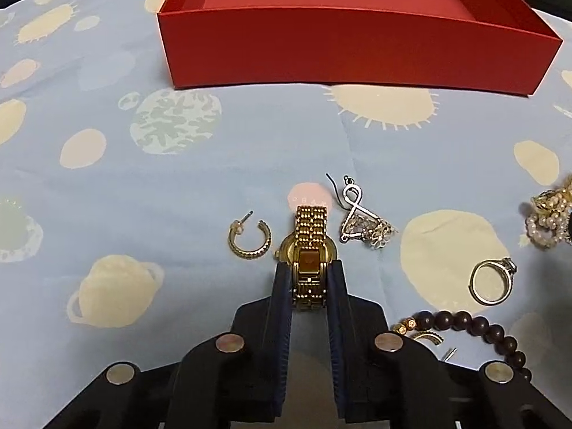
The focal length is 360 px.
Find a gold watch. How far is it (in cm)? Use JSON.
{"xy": [308, 250], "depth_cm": 13.0}
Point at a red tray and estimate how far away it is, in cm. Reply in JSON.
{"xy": [331, 23], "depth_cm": 16.3}
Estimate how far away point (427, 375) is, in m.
0.064
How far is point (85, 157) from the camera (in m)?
0.159
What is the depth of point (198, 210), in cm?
14.8
